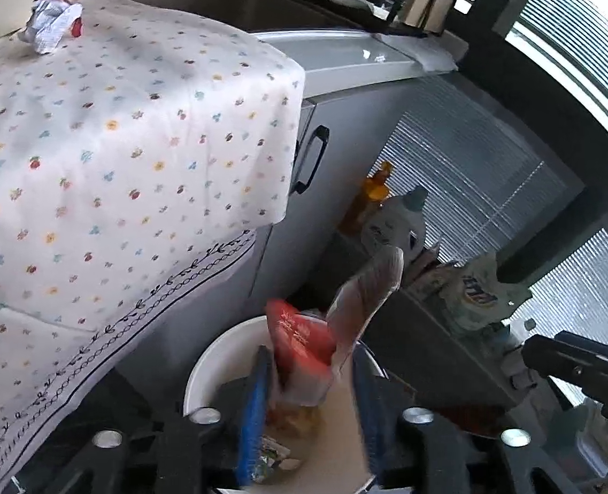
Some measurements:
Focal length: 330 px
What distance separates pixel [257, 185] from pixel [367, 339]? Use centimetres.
Approximately 90.5 cm.
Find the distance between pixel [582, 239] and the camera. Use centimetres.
Approximately 58.3 cm.
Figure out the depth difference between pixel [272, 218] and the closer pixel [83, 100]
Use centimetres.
Approximately 20.3 cm.
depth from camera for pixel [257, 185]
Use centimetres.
Approximately 32.7 cm.
